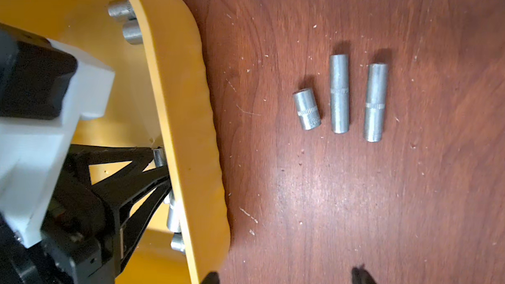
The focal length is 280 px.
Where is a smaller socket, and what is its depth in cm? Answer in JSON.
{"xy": [304, 97], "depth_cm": 17.9}
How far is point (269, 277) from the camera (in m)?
0.244
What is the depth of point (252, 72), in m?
0.199
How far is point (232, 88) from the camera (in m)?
0.207
